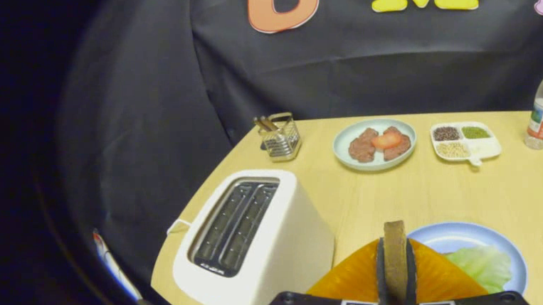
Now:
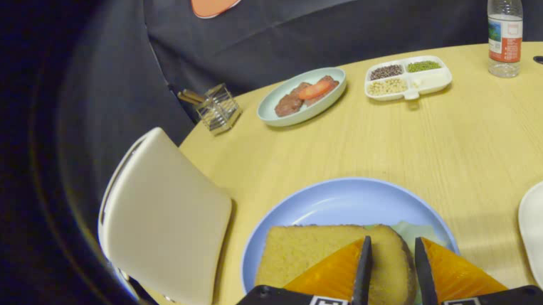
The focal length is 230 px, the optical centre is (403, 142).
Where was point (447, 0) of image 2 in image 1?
[491, 65]
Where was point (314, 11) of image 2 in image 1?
[376, 55]
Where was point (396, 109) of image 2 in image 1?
[461, 170]
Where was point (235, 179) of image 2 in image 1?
[327, 213]
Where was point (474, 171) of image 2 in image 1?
[521, 220]
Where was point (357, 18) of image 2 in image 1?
[413, 70]
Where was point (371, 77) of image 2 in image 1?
[435, 136]
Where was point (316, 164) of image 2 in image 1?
[409, 209]
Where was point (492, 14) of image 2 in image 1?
[538, 99]
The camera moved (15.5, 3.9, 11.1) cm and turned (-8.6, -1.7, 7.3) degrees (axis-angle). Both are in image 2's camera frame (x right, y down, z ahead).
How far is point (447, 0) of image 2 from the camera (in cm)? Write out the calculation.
Match in image 1: (491, 65)
Lens distortion: too large to triangulate
Depth by eye ≈ 57.2 cm
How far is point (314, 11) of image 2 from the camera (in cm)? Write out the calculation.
Match in image 1: (376, 55)
Lens distortion: too large to triangulate
Depth by eye ≈ 55.8 cm
